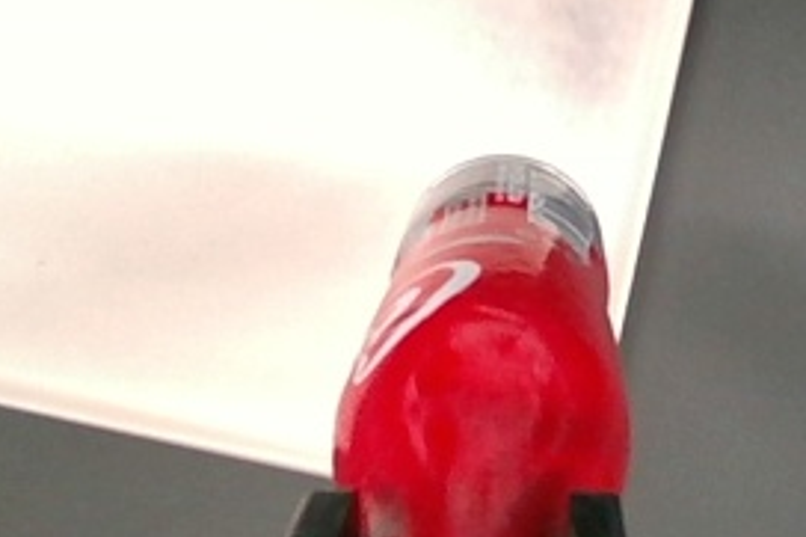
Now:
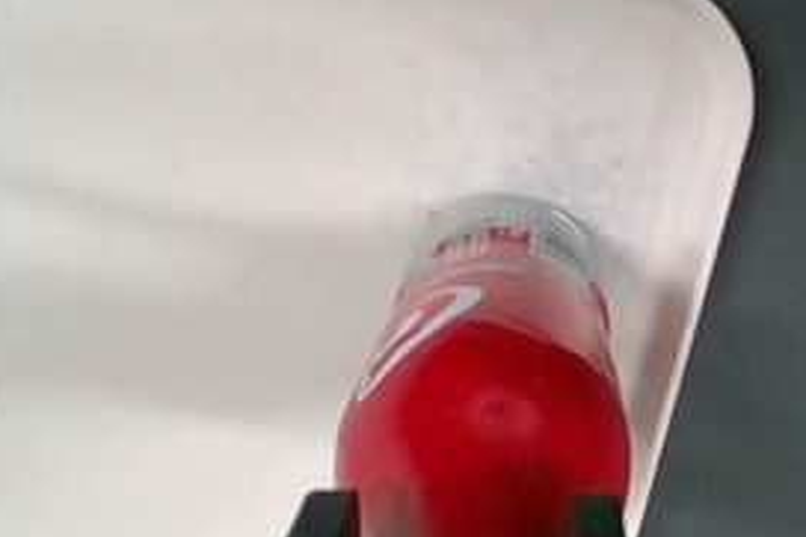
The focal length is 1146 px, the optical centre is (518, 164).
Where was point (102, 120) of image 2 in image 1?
out of view
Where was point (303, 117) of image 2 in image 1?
out of view
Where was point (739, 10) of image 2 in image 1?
out of view
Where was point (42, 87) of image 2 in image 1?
out of view
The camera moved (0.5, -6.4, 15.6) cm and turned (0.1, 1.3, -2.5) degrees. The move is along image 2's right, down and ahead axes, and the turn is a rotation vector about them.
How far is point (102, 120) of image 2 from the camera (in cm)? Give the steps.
In image 1: out of view, so can't triangulate
Depth by eye ~ 30.2 cm
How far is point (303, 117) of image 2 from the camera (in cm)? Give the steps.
In image 1: out of view, so can't triangulate
Depth by eye ~ 30.0 cm
